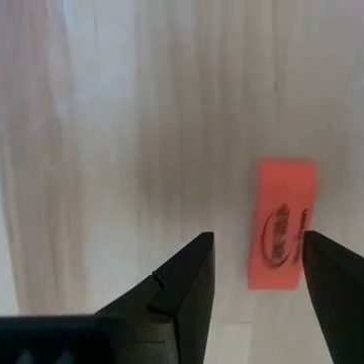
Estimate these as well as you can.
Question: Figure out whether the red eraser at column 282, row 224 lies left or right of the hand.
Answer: right

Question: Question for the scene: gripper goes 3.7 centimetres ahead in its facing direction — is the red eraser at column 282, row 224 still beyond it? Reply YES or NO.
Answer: NO

